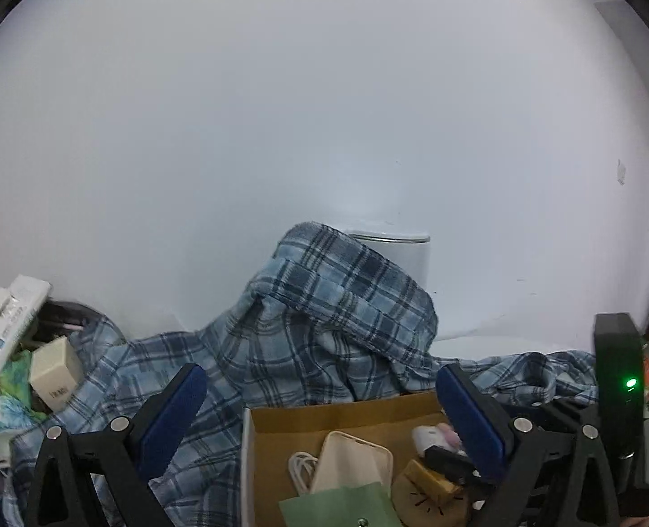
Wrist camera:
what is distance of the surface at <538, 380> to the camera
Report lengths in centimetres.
25.8 cm
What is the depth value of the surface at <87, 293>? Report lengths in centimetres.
32.0 cm
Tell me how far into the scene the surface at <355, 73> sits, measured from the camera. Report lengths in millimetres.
322 mm
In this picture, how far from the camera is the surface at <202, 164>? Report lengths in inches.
12.7 in
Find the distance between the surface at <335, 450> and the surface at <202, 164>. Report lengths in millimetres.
363 mm
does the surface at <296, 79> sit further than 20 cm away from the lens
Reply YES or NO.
YES
